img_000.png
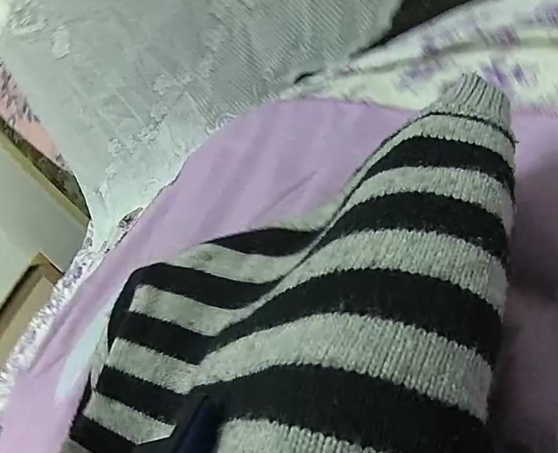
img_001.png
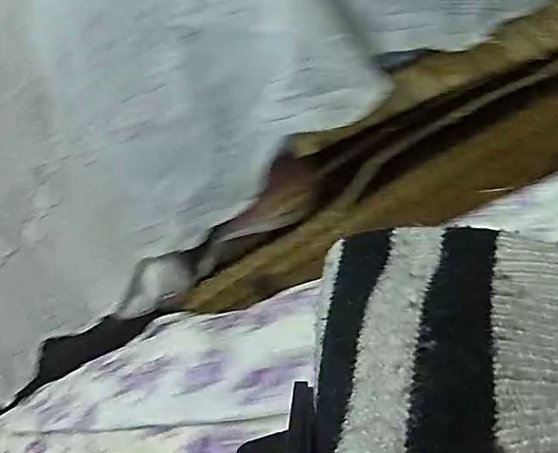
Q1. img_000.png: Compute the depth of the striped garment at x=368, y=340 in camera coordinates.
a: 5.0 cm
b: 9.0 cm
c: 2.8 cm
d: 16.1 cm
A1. b

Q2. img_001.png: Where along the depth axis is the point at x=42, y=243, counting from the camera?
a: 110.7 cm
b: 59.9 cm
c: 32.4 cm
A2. b

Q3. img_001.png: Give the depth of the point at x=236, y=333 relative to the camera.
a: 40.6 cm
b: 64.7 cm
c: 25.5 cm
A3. a

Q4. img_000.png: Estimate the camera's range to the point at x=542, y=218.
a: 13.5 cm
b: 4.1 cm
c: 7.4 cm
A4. a

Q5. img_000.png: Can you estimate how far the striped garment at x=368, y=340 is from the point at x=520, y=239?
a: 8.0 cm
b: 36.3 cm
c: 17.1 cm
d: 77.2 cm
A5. a

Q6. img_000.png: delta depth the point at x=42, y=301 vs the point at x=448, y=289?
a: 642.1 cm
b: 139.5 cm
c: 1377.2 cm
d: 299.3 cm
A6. b

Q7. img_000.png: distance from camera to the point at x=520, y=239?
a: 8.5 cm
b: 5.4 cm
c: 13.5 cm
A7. c

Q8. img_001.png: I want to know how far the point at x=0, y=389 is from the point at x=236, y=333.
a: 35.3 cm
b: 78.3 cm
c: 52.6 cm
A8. c

